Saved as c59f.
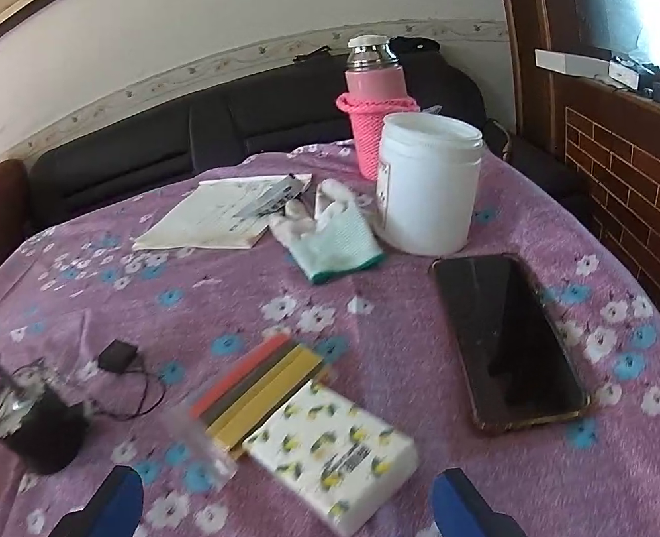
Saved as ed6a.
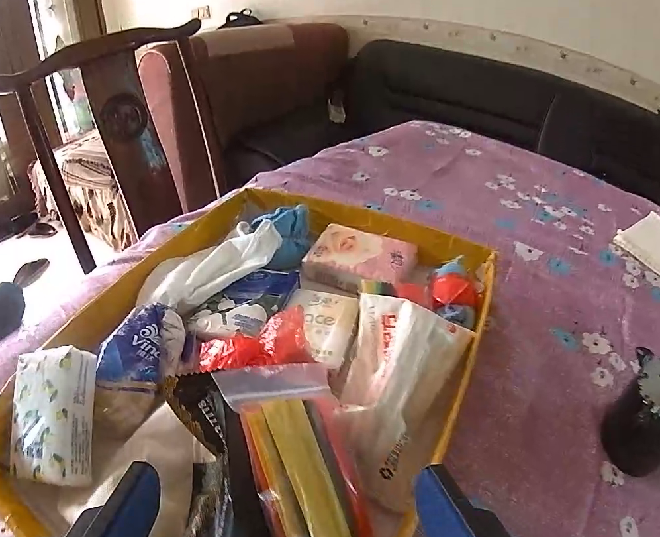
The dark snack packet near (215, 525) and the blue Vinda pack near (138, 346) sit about 4.7 inches from each other.
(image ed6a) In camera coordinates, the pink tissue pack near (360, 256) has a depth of 12.0 inches.
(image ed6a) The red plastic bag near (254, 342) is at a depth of 8.3 inches.
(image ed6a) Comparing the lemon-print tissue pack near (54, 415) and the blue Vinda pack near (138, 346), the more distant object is the blue Vinda pack.
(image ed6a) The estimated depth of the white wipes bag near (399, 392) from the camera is 7.2 inches.
